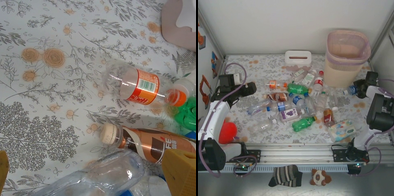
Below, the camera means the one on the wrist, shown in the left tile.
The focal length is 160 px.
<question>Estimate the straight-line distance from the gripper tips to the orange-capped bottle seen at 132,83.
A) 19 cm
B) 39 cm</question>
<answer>A</answer>
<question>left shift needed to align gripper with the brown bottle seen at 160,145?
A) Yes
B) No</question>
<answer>B</answer>
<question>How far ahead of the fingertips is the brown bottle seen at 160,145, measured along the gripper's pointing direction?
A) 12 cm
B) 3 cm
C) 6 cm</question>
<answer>A</answer>
